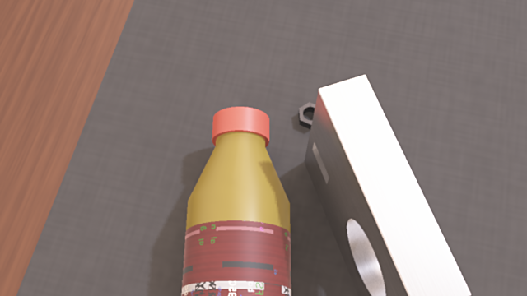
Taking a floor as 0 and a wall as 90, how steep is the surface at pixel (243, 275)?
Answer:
9°
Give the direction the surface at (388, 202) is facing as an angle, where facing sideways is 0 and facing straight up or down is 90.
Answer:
90°
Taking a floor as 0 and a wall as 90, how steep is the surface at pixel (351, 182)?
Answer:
90°
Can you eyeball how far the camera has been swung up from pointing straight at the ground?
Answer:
23°
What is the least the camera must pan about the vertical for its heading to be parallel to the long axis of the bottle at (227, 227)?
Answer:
1°
